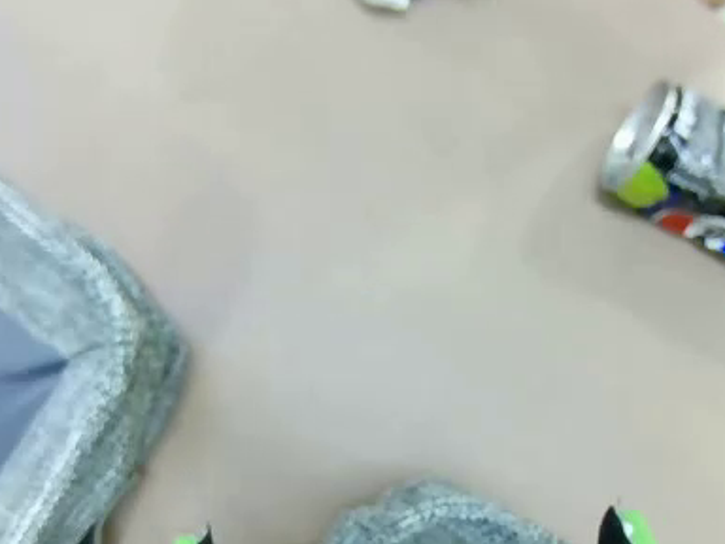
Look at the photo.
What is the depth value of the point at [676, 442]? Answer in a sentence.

I'd estimate 25.5 centimeters.

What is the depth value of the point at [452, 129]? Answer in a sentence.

I'd estimate 27.8 centimeters.

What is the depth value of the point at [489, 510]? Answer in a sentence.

I'd estimate 17.4 centimeters.

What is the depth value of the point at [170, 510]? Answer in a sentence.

I'd estimate 22.9 centimeters.

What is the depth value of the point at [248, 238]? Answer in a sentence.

I'd estimate 25.8 centimeters.

